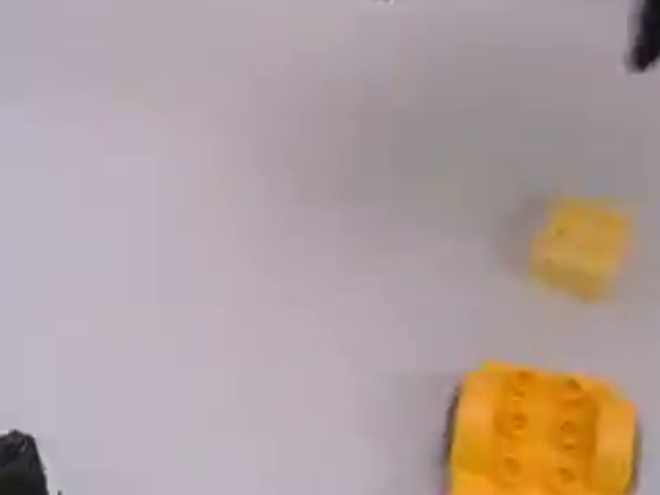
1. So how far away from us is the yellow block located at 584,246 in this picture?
approx. 31.7 centimeters
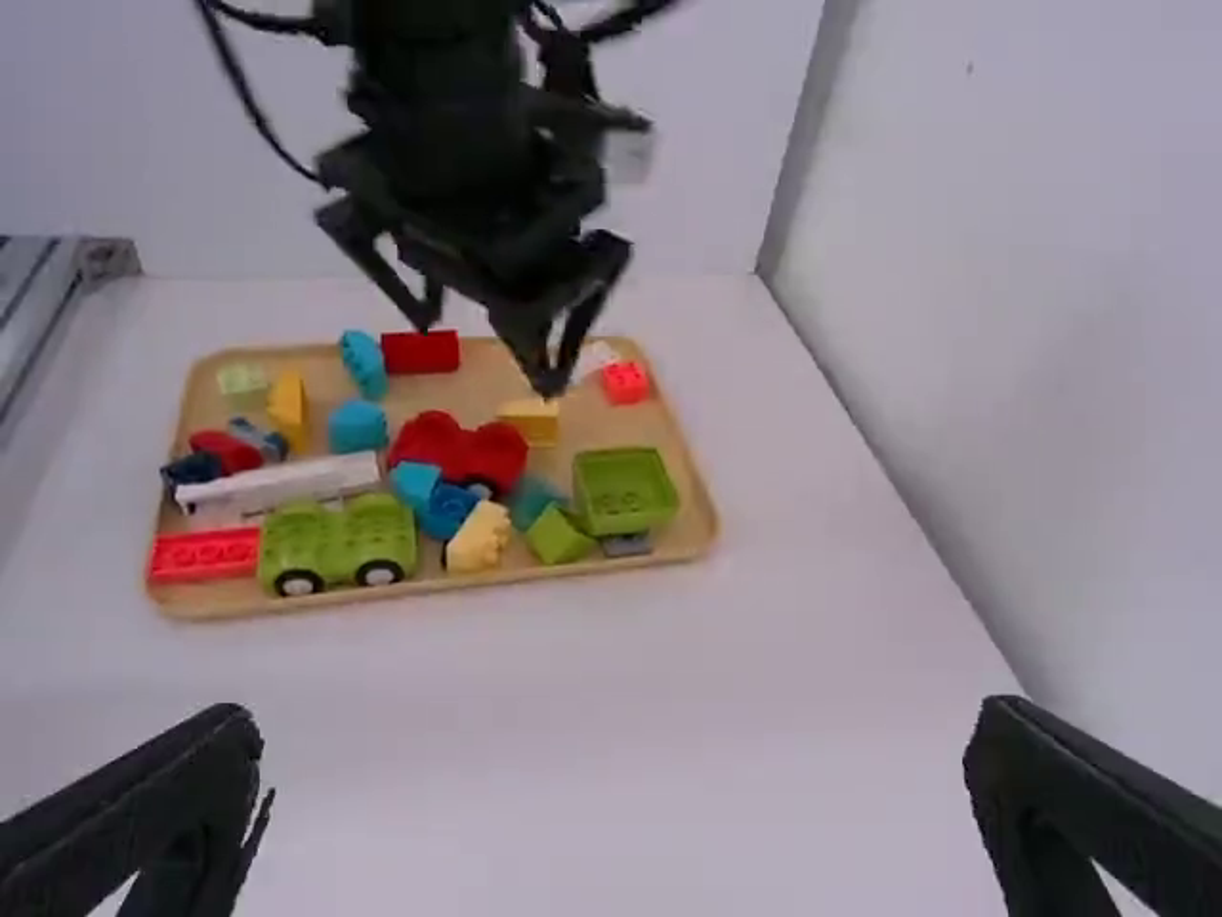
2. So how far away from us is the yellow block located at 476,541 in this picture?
approx. 48.6 centimeters
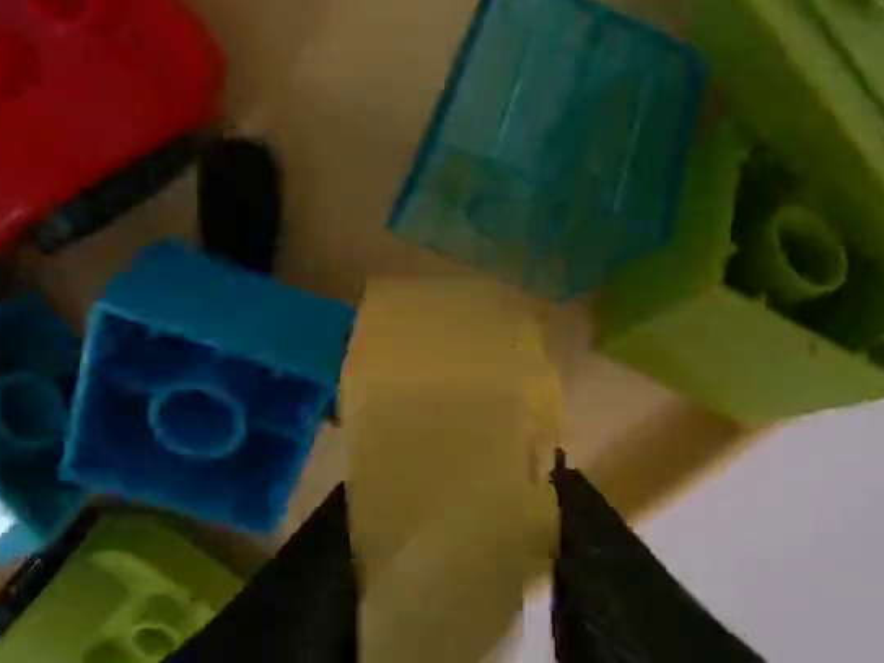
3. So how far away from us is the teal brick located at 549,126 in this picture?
approx. 8.4 centimeters
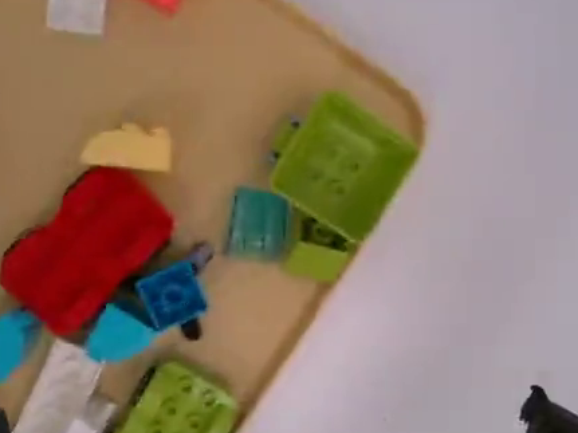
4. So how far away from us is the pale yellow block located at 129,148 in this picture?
approx. 28.6 centimeters
